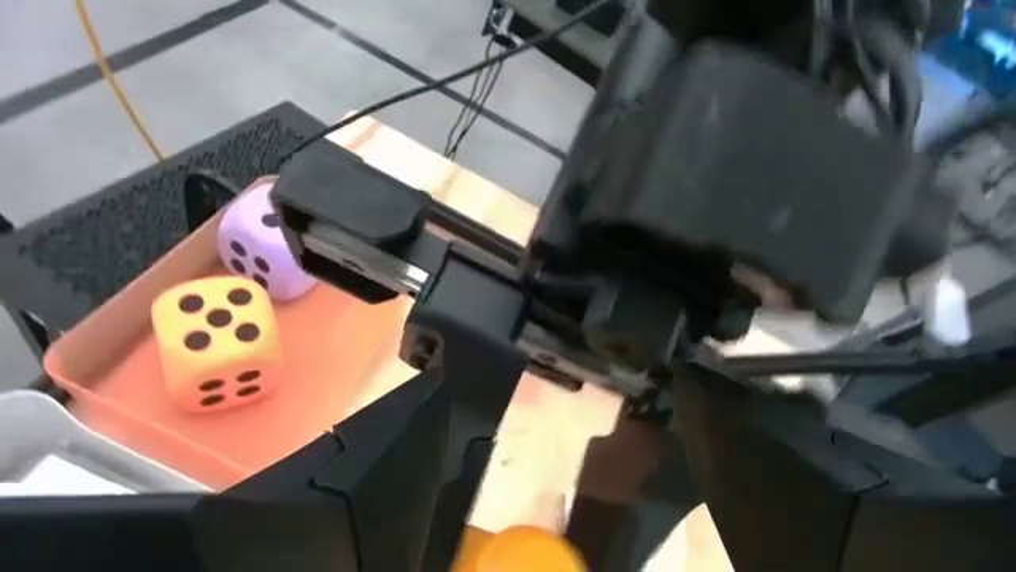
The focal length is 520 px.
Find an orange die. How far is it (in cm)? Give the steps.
Position in the image: (215, 337)
Edge pixels: (205, 278), (231, 406)
Size in pixels = sqrt((231 - 205)^2 + (406 - 278)^2) = 131 px
Physical size ≈ 10.2 cm
Distance from the camera = focal length * physical size / size in pixels = 520 * 10.2 / 131 = 40.5 cm
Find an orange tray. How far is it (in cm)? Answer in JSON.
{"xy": [96, 358], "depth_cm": 37.8}
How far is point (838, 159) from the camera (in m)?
0.088
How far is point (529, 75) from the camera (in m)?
2.662
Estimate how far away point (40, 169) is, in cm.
137.5
